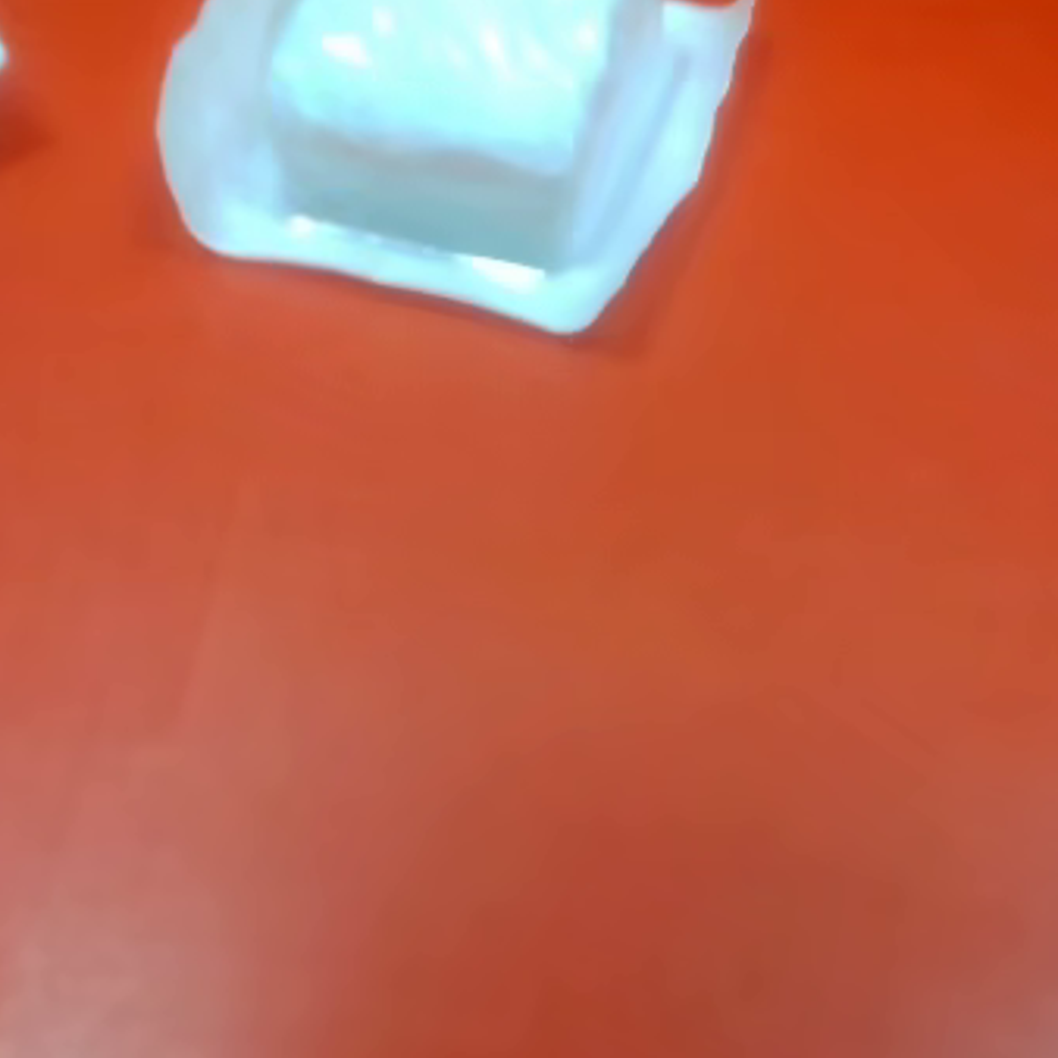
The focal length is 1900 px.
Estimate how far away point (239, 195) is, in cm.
28.1
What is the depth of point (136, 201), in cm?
28.9
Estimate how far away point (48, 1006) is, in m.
0.221
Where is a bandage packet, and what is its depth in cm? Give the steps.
Location: (442, 92)
Edges: (194, 26), (709, 146)
Size in the image = sqrt((709 - 194)**2 + (146 - 26)**2) = 529 px
True size ~ 7.8 cm
Distance = focal length * true size / size in the image = 1900 * 7.8 / 529 = 28.0 cm
